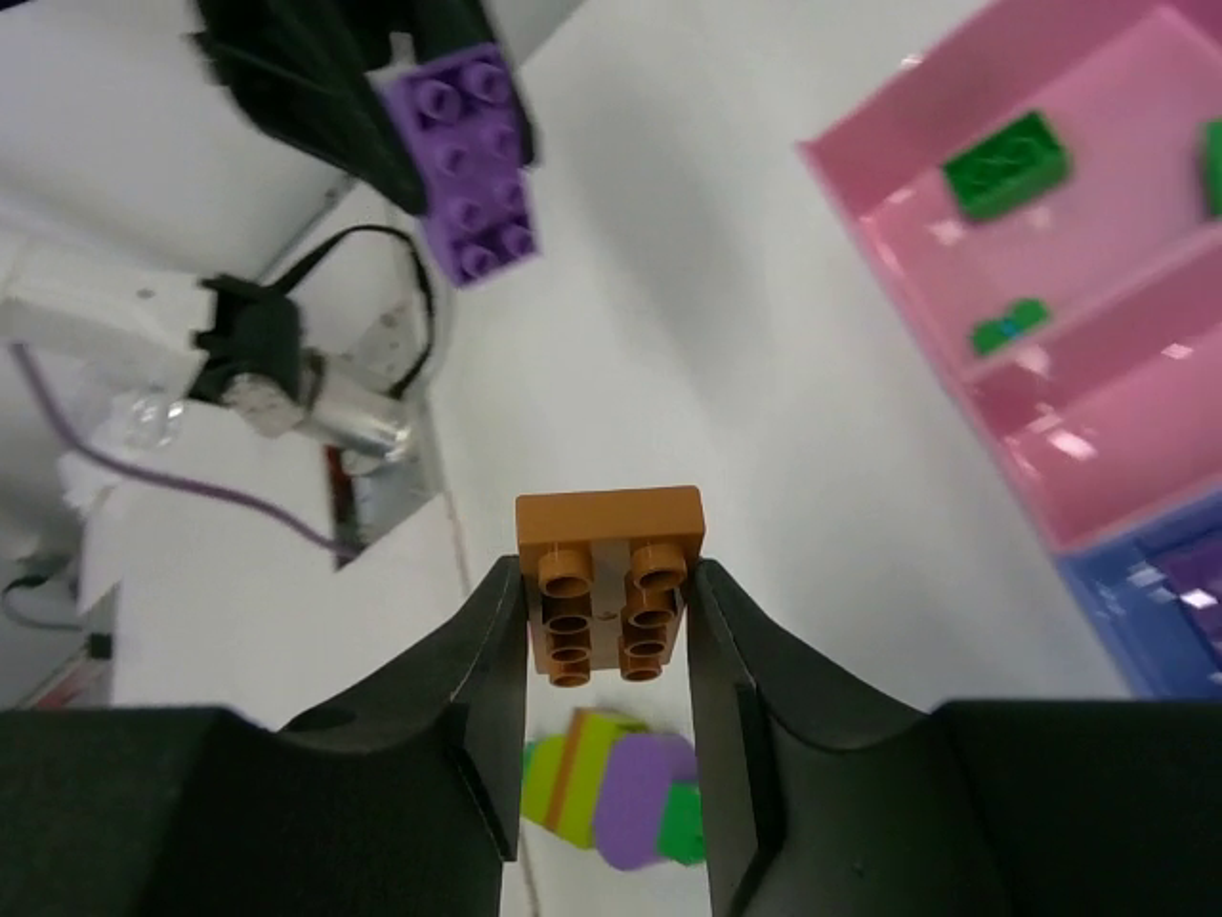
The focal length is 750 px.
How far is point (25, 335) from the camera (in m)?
0.433
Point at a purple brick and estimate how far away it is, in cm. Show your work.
Location: (455, 119)
Edges: (438, 60), (501, 268)
Size in pixels = √((501 - 438)² + (268 - 60)²) = 217 px
Actual size ≈ 5.9 cm
Depth = focal length · actual size / size in pixels = 750 · 5.9 / 217 = 20.4 cm
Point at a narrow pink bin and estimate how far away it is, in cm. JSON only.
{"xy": [1096, 409], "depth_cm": 31.2}
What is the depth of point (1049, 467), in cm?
31.7
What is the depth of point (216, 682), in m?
0.660
